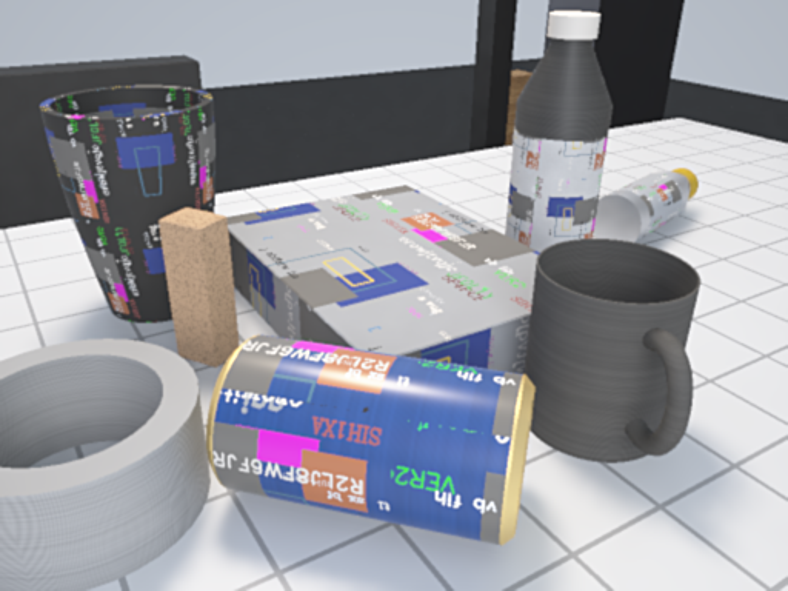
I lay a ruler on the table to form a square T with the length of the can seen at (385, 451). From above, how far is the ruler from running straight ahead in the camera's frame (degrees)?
15 deg
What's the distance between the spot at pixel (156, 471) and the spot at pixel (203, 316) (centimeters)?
13.2 centimeters
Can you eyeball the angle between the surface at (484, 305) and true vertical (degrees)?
90 deg
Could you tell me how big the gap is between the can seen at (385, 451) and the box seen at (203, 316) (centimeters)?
6.8 centimeters
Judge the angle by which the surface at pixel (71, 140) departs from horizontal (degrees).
88 deg
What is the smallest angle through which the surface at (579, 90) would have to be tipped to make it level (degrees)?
64 deg
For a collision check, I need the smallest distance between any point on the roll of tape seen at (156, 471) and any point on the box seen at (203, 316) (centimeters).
5.5 centimeters
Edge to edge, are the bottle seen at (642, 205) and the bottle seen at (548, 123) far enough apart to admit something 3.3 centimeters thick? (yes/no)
Yes
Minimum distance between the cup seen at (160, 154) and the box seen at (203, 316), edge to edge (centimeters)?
2.1 centimeters
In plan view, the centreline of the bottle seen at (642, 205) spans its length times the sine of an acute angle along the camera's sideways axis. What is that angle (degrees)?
42 deg
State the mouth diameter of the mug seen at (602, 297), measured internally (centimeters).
7.0 centimeters
